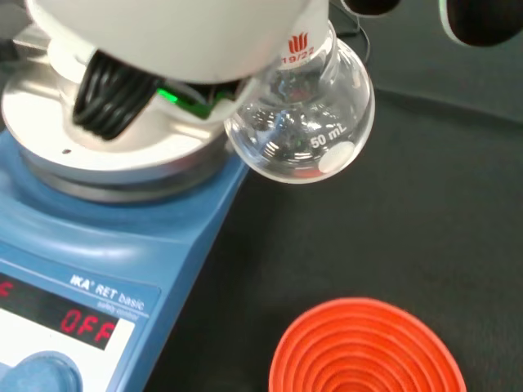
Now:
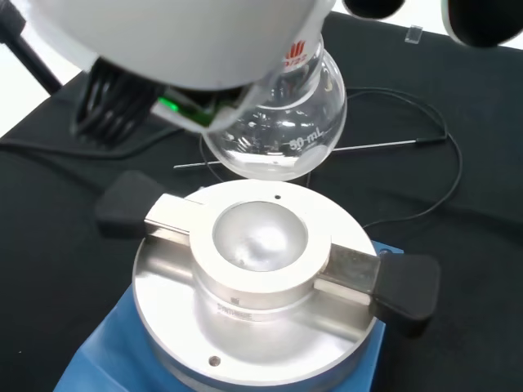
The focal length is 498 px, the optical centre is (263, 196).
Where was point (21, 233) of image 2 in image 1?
out of view
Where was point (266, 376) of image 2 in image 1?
[115, 163]
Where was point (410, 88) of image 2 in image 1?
out of view
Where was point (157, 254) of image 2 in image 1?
[30, 79]
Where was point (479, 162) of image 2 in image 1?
[384, 51]
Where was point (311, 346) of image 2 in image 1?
[162, 143]
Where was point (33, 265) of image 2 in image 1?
out of view
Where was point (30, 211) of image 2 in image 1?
out of view
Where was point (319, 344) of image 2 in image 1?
[169, 142]
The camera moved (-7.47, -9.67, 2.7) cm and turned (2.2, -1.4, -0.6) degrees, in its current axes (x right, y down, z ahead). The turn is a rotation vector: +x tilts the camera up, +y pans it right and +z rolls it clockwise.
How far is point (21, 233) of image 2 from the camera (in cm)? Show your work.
Match in image 1: out of view, so can't triangulate
Depth: about 42.4 cm
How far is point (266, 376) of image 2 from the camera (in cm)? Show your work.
Match in image 1: (115, 163)
Lens distortion: small
Without the rotation = (115, 163) rotated by (-2.2, 1.4, 0.6) degrees = (129, 181)
Disparity in y = 181 - 376 = -195 px
Pixels from centre = 181 - 196 = -15 px
Depth = (focal length * move down - pixels from centre * move ahead) / disparity = (498 * (-9.67) - (-15) * 2.7) / (-195) = (-4815.66 - (-40.5)) / (-195) = -4775.16 / (-195) = 24.5 cm
